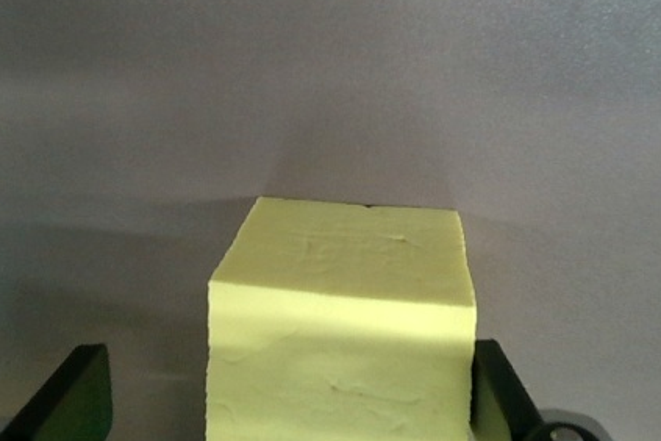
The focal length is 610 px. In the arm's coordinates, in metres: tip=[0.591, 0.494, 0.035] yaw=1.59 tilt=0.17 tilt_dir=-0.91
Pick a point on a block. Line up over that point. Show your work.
Block: at (341, 321)
Where the gripper would land: (289, 352)
Offset right in the picture ≈ 0.017 m
Offset up in the picture ≈ 0.024 m
Picture right, in the arm's axes = (cos(yaw), sin(yaw)) = (cos(1.59), sin(1.59)) = (-0.019, 1.000)
Picture up, in the arm's axes = (-sin(yaw), cos(yaw)) = (-1.000, -0.019)
Move = offset right × picture right + offset up × picture up = 0.017 × (-0.019, 1.000) + 0.024 × (-1.000, -0.019) = (-0.024, 0.017) m
Target = tip + move = (0.591, 0.494) + (-0.024, 0.017) = (0.567, 0.511) m
Distance to move = √((-0.024)² + 0.017²) = 0.029 m
Already lined up (within 0.02 m)? 0.029 ≥ 0.02, so no
